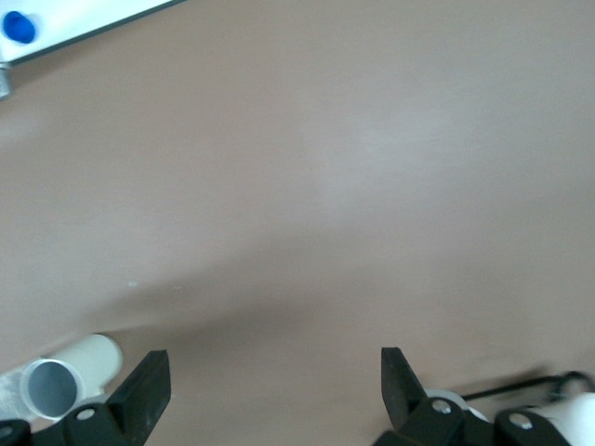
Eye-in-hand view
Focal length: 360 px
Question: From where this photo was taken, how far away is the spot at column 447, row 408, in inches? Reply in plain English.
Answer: The camera is separated from the spot at column 447, row 408 by 4.0 inches.

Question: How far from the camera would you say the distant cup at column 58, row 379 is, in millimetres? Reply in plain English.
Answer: Measured from the camera, the distant cup at column 58, row 379 is 473 millimetres away.

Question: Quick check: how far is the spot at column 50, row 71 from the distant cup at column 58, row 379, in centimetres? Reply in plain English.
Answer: The 3D distance between the spot at column 50, row 71 and the distant cup at column 58, row 379 comes to 43.9 centimetres.

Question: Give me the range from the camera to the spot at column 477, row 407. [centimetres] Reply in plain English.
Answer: The distance from the camera to the spot at column 477, row 407 is 51.9 centimetres.

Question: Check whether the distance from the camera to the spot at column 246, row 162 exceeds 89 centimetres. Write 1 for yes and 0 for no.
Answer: 0

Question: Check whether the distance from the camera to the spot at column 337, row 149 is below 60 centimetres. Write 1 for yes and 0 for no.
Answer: 1

